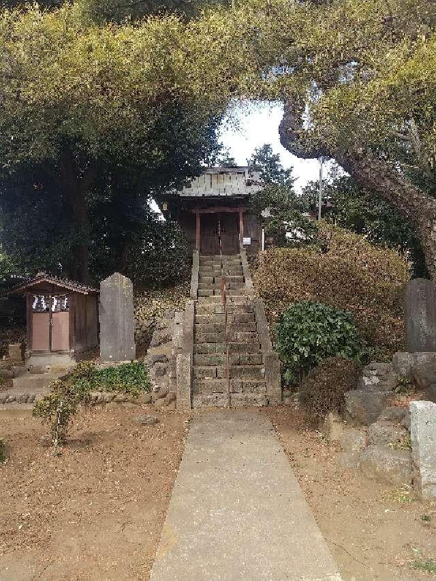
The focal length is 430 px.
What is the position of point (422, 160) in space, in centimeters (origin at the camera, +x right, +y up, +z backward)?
(352, 224, -740)

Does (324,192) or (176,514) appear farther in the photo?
(324,192)

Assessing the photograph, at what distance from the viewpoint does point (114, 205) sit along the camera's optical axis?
60.9 ft

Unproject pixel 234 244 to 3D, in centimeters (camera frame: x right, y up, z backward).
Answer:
(88, 244, -2269)

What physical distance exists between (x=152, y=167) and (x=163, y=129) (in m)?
1.40

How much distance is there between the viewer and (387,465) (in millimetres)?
4969

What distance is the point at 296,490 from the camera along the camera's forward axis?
490 centimetres

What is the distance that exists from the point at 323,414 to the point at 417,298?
3.51m

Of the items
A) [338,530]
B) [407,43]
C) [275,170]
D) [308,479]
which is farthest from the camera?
[275,170]

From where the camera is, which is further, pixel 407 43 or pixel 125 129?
pixel 125 129

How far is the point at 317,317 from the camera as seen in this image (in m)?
8.88

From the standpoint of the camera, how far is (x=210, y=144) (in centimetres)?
1714

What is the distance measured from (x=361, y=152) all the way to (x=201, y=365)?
5947 millimetres

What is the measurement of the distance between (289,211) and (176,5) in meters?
8.57

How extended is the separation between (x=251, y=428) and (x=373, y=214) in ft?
41.3

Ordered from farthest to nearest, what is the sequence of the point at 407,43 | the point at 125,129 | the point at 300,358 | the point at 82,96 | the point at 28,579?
1. the point at 125,129
2. the point at 82,96
3. the point at 300,358
4. the point at 407,43
5. the point at 28,579

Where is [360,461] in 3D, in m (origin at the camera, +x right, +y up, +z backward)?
(1.78, -2.13, -5.36)

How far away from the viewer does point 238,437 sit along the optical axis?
23.2ft

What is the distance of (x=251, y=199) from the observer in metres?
20.3

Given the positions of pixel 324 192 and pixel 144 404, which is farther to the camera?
pixel 324 192

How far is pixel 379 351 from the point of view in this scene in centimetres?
994

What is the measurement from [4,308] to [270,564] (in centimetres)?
1487

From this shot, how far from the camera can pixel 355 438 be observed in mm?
5875
